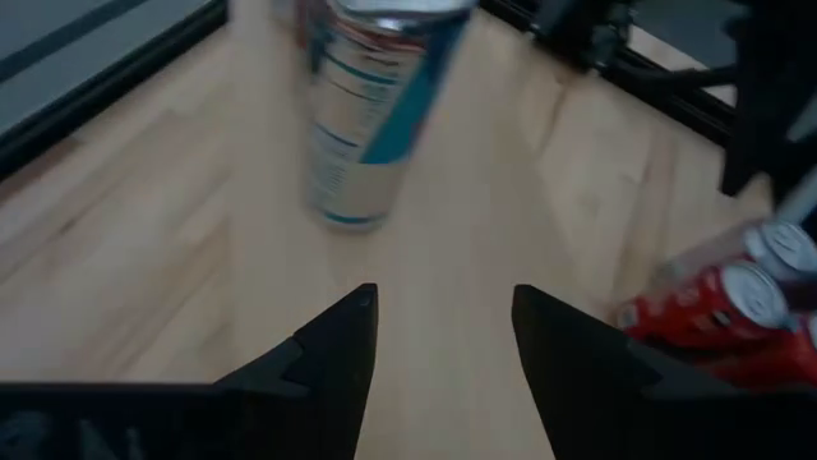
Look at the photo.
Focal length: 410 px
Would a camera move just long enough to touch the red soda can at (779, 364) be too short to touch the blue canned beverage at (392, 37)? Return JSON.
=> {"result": "no"}
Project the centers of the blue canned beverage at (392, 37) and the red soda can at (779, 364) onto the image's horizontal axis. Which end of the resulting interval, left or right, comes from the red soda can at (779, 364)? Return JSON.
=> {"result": "right"}
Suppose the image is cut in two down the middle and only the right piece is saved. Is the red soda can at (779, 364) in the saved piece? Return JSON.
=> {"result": "yes"}
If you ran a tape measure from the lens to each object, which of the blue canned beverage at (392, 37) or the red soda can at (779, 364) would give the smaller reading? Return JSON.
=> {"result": "the blue canned beverage"}
